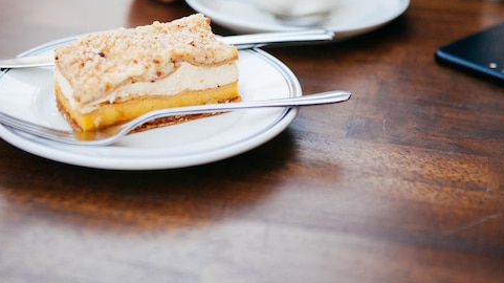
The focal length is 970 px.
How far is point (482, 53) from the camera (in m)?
0.632
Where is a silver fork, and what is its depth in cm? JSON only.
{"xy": [133, 125], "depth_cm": 49.9}
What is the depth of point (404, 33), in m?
0.692
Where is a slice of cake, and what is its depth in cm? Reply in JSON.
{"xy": [144, 72], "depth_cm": 51.2}
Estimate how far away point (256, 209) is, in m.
0.473
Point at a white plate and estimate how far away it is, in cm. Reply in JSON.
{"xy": [151, 142], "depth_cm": 50.4}
